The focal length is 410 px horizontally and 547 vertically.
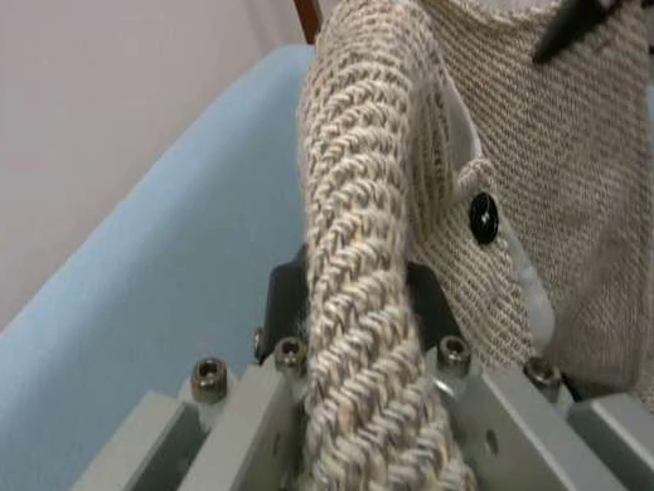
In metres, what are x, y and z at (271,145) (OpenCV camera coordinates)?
(-0.091, -0.123, 0.672)

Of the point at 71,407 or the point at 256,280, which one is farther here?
the point at 256,280

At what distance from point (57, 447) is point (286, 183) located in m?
0.43

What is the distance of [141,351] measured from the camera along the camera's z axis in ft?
1.57

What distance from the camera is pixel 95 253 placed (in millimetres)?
474

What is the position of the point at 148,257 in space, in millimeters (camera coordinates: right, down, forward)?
(-224, 11, 499)

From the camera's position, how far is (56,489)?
1.301 feet

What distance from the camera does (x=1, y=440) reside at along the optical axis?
36.9 centimetres

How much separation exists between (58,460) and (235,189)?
0.34 metres

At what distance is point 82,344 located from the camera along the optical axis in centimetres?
43.2

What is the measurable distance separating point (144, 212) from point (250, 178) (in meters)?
0.17

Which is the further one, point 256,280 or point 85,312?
point 256,280

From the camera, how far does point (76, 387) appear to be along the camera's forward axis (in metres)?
0.42

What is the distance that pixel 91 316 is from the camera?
444 mm

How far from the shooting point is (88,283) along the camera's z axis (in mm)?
455

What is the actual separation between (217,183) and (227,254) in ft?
0.26

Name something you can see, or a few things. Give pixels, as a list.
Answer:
- black button [483,218]

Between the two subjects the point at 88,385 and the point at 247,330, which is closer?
the point at 88,385
